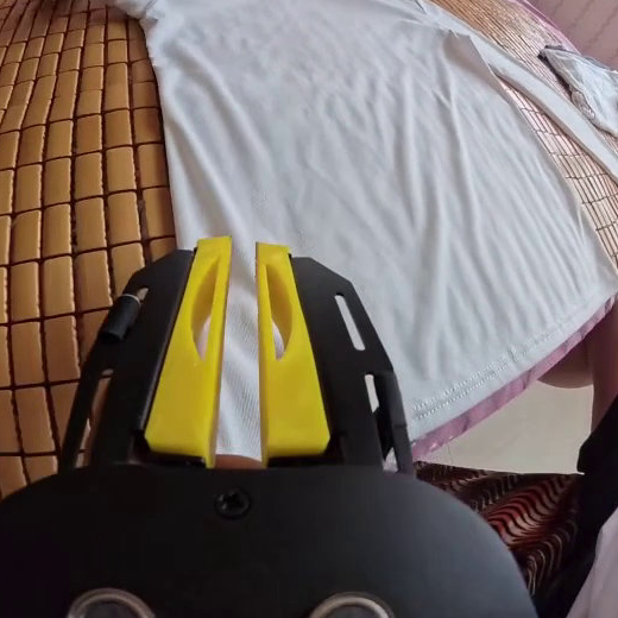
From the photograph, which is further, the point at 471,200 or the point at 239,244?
the point at 471,200

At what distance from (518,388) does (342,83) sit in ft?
1.247

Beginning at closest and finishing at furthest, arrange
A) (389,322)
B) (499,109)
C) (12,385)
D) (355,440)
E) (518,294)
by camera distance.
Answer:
(355,440) → (12,385) → (389,322) → (518,294) → (499,109)

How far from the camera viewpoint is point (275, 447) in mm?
68

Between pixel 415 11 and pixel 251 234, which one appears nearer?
pixel 251 234

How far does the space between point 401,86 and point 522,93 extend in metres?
0.335

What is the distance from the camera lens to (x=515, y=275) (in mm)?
313

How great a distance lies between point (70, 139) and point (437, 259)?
0.337 m

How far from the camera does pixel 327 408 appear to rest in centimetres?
7.5

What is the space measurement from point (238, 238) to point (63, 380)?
15.6cm

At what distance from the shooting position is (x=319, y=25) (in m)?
0.348

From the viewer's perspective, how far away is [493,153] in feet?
1.193

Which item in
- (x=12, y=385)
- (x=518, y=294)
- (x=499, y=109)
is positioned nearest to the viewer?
(x=12, y=385)

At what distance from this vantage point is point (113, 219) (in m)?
0.209

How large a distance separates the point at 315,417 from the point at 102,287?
19.0 cm

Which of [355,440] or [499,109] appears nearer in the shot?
[355,440]

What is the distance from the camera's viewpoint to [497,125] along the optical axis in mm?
393

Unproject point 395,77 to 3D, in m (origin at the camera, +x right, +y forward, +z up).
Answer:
(0.120, 0.348, 0.277)

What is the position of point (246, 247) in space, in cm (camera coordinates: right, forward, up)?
(-4.4, 23.5, 4.3)

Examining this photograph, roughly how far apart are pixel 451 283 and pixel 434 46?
0.414m

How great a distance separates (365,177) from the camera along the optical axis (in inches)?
11.20

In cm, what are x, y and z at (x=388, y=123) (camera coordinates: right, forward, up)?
(9.0, 31.5, 18.9)

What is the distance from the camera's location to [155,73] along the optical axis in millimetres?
252
